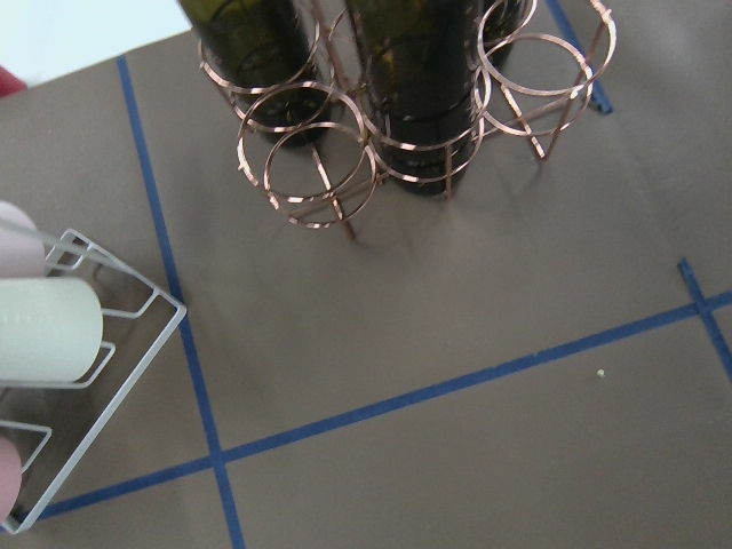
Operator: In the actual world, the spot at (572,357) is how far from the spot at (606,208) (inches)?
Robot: 4.9 in
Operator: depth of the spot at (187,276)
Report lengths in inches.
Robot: 18.2 in
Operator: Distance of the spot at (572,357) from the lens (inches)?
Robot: 16.2 in
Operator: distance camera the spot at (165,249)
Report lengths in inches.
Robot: 18.4 in
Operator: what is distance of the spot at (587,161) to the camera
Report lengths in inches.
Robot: 17.4 in
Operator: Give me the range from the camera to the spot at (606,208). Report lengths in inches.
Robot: 17.0 in
